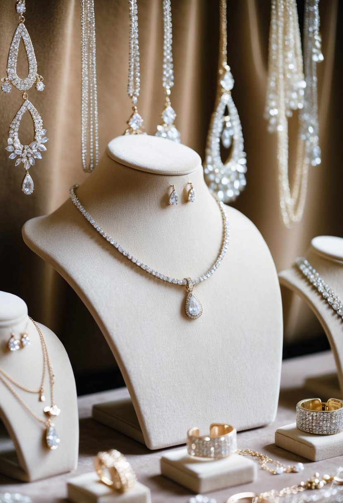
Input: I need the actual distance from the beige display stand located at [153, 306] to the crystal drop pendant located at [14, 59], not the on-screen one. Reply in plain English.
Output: A string stretched from the beige display stand located at [153, 306] to the crystal drop pendant located at [14, 59] would measure 208 mm.
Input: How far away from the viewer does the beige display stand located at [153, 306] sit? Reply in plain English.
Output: Judging by eye, the beige display stand located at [153, 306] is 732 mm from the camera.
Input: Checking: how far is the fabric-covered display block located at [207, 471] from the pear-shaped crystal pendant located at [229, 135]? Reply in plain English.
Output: The Euclidean distance from the fabric-covered display block located at [207, 471] to the pear-shaped crystal pendant located at [229, 135] measures 341 mm.
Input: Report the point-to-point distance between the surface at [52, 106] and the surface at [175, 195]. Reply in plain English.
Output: Measured in 3D, the distance from the surface at [52, 106] to the surface at [175, 195] is 140 mm.
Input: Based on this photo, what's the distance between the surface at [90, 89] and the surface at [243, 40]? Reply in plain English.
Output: A straight line from the surface at [90, 89] to the surface at [243, 40] would be 174 mm long.
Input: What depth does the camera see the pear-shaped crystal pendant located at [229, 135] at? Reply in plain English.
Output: Measured from the camera, the pear-shaped crystal pendant located at [229, 135] is 888 mm away.
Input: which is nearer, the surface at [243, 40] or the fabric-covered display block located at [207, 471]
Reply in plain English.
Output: Comparing how far the surface at [243, 40] and the fabric-covered display block located at [207, 471] are from the camera, the nearer is the fabric-covered display block located at [207, 471].
